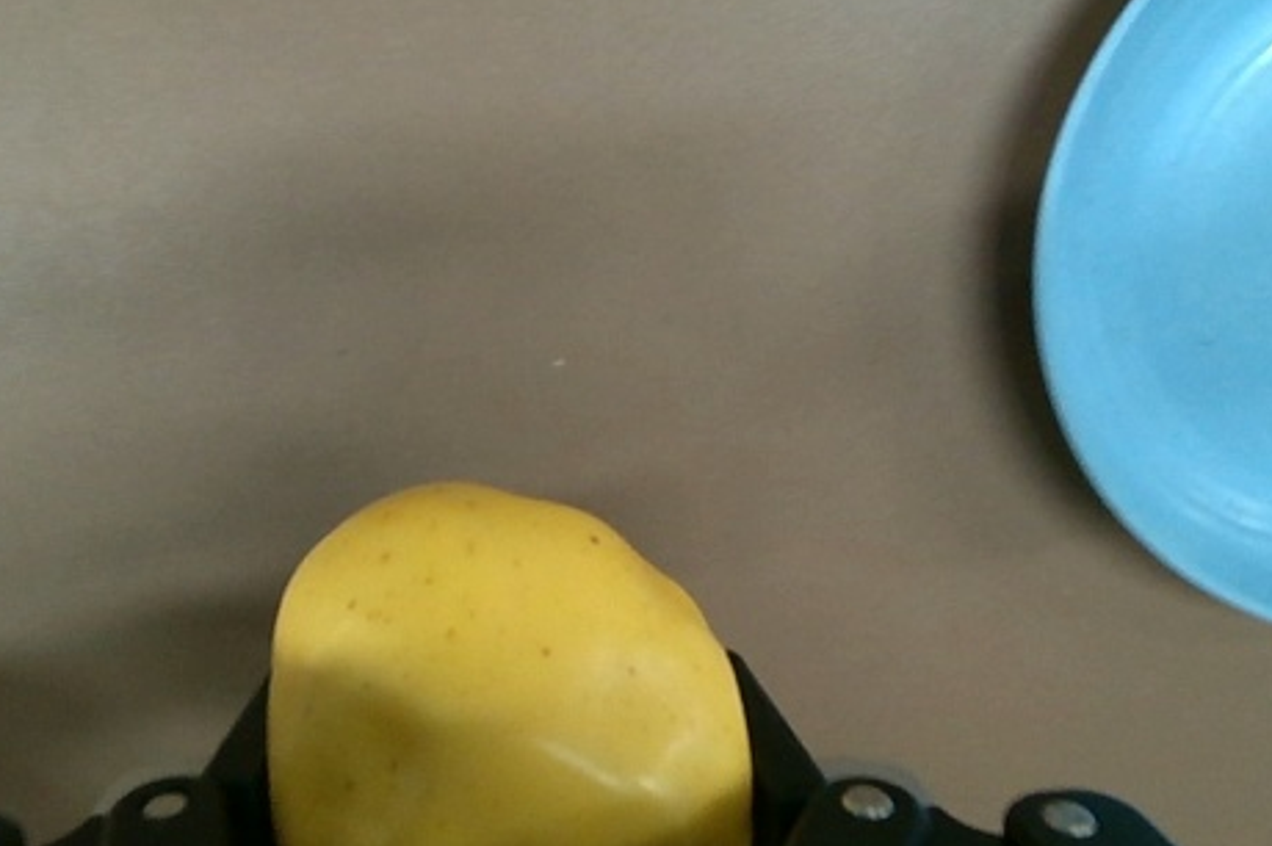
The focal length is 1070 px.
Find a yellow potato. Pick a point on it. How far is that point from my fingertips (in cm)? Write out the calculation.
Where the fingertips would meet: at (517, 692), depth ≈ 16.4 cm
Yellow potato: at (510, 756), depth ≈ 11.3 cm
Forward = object depth − fingertip depth = 11.3 − 16.4 = -5.1 cm
Right of the fingertips ≈ 0.3 cm
Down from the fingertips ≈ -1.2 cm
Total distance = √(forward² + right² + down²) = √((-5.1)² + 0.3² + (-1.2)²) = 5.2 cm
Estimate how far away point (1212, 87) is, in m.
0.25
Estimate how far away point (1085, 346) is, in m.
0.25
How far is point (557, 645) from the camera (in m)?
0.12
